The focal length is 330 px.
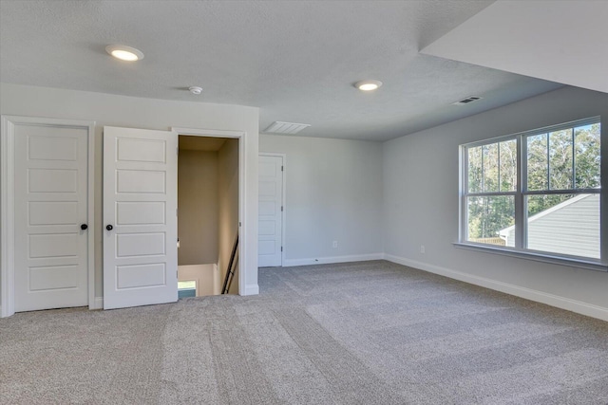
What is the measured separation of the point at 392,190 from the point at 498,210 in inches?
87.1

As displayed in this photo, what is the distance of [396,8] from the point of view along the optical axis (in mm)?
2037

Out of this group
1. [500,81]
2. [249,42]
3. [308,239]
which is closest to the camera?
[249,42]

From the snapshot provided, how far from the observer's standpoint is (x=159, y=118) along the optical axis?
3.83 metres

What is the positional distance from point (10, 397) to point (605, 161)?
205 inches

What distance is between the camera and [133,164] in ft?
12.0

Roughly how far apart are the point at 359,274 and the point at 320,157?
233cm

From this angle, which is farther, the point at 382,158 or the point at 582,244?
the point at 382,158

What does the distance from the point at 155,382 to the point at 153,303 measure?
175cm

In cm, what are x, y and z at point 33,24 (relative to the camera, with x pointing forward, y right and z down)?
(223, -184, -122)

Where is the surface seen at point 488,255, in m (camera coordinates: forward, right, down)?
(4.46, 2.52, 0.73)

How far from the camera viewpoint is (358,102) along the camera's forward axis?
13.3 feet

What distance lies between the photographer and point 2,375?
7.32 ft

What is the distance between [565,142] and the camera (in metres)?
3.66

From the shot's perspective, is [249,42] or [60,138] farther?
[60,138]

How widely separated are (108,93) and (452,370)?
166 inches

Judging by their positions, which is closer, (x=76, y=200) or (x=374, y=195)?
(x=76, y=200)

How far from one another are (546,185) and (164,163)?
4470 mm

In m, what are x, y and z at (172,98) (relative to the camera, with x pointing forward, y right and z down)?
(3.78, -1.52, -1.21)

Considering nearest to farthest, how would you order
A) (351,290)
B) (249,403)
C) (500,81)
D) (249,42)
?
(249,403) → (249,42) → (500,81) → (351,290)

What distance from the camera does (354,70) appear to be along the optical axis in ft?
9.92

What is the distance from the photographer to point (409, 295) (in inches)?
162

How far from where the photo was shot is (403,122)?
200 inches
